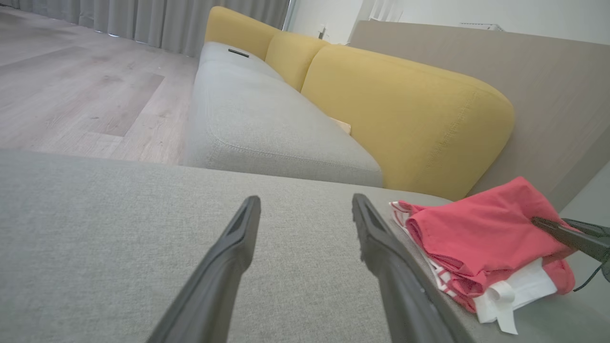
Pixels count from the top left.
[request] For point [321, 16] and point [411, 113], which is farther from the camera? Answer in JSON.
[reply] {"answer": "point [321, 16]"}
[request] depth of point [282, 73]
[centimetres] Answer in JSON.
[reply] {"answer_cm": 188.9}
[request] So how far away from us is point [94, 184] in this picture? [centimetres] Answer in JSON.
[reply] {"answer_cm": 23.2}
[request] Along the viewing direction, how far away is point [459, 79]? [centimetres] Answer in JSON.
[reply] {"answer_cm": 66.9}
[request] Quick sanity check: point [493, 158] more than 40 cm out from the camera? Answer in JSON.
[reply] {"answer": true}
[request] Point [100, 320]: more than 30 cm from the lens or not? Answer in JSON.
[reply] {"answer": false}
